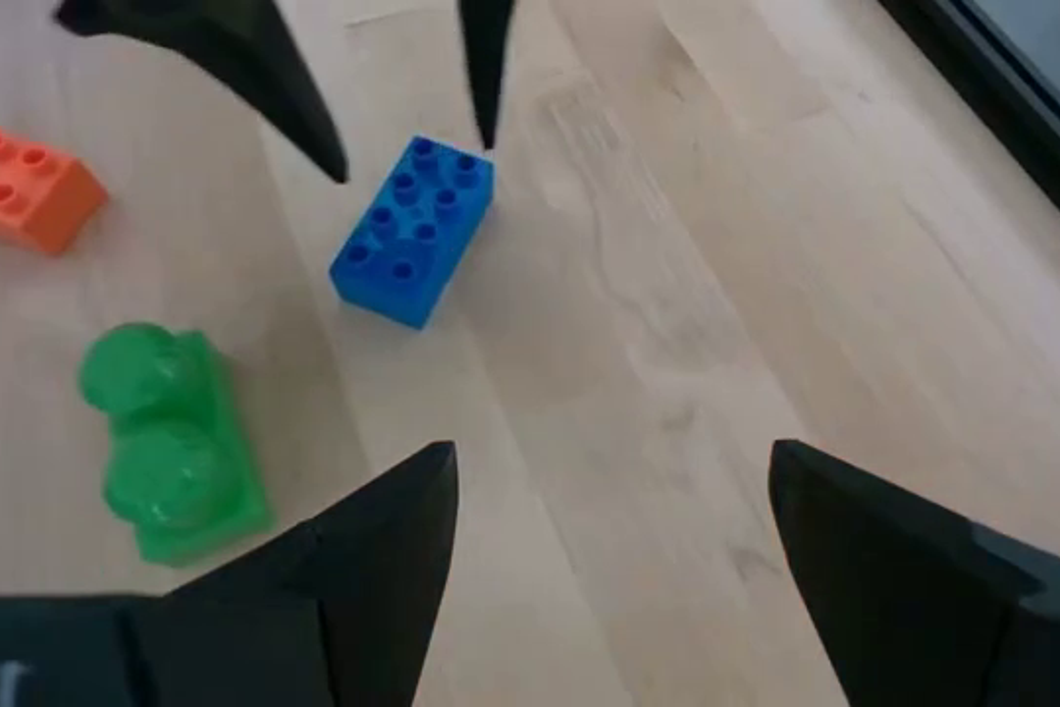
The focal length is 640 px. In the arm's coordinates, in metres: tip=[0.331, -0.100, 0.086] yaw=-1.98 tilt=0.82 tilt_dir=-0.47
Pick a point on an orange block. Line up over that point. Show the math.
Orange block: pixel (4, 187)
Going straight down, the gripper lands at: (564, 553)
Error right in the image ≈ -0.181 m
Error up in the image ≈ 0.105 m
Image right, in the arm's axes = (cos(yaw), sin(yaw)) = (cos(-1.98), sin(-1.98)) = (-0.398, -0.917)
Image up, in the arm's axes = (-sin(yaw), cos(yaw)) = (0.917, -0.398)
Move = error right × image right + error up × image up = -0.181 × (-0.398, -0.917) + 0.105 × (0.917, -0.398) = (0.168, 0.124) m
Target = tip + move = (0.331, -0.100) + (0.168, 0.124) = (0.499, 0.024) m
Length of the move = √(0.168² + 0.124²) = 0.209 m
Lined up before moving (within 0.02 m)? 0.209 ≥ 0.02, so no
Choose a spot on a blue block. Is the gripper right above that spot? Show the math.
Blue block: pixel (397, 262)
Going straight down, the gripper lands at: (564, 553)
Error right in the image ≈ -0.055 m
Error up in the image ≈ 0.085 m
Image right, in the arm's axes = (cos(yaw), sin(yaw)) = (cos(-1.98), sin(-1.98)) = (-0.398, -0.917)
Image up, in the arm's axes = (-sin(yaw), cos(yaw)) = (0.917, -0.398)
Move = error right × image right + error up × image up = -0.055 × (-0.398, -0.917) + 0.085 × (0.917, -0.398) = (0.100, 0.017) m
Target = tip + move = (0.331, -0.100) + (0.100, 0.017) = (0.431, -0.083) m
Length of the move = √(0.100² + 0.017²) = 0.101 m
Lined up (within 0.02 m)? 0.101 ≥ 0.02, so no
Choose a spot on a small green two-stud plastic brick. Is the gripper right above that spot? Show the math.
Small green two-stud plastic brick: pixel (183, 489)
Going straight down, the gripper lands at: (564, 553)
Error right in the image ≈ -0.098 m
Error up in the image ≈ 0.008 m
Image right, in the arm's axes = (cos(yaw), sin(yaw)) = (cos(-1.98), sin(-1.98)) = (-0.398, -0.917)
Image up, in the arm's axes = (-sin(yaw), cos(yaw)) = (0.917, -0.398)
Move = error right × image right + error up × image up = -0.098 × (-0.398, -0.917) + 0.008 × (0.917, -0.398) = (0.046, 0.087) m
Target = tip + move = (0.331, -0.100) + (0.046, 0.087) = (0.377, -0.013) m
Length of the move = √(0.046² + 0.087²) = 0.098 m
Lined up (within 0.02 m)? 0.098 ≥ 0.02, so no
